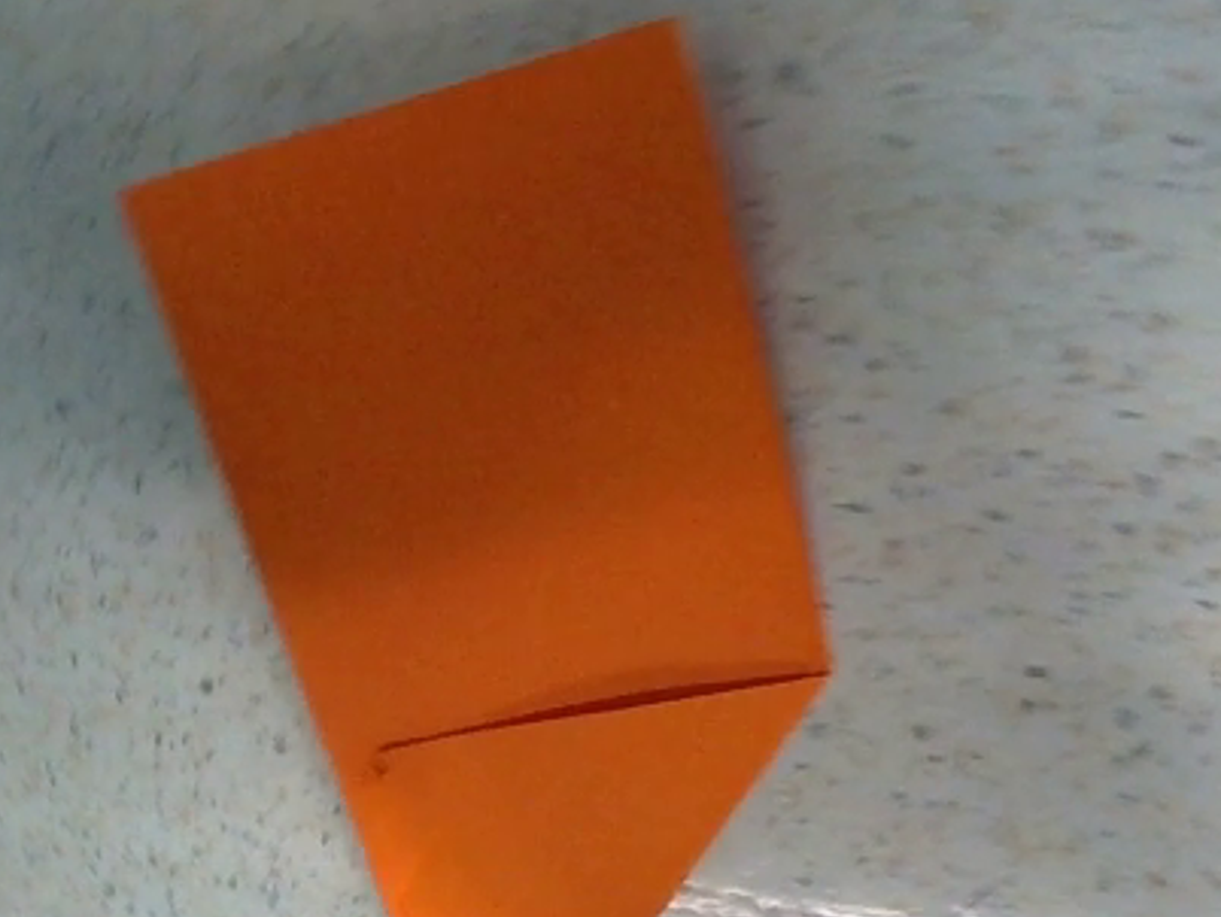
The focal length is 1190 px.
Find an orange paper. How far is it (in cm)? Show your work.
Pixel: (460, 314)
Edges: (398, 108), (664, 906)
Apparent size = √((664 − 398)² + (906 − 108)²) = 841 px
True size ≈ 14.4 cm
Distance from the camera = focal length × true size ÷ apparent size = 1190 × 14.4 ÷ 841 = 20.4 cm
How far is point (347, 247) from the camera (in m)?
0.192
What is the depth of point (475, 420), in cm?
19.9
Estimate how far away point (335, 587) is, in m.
0.210
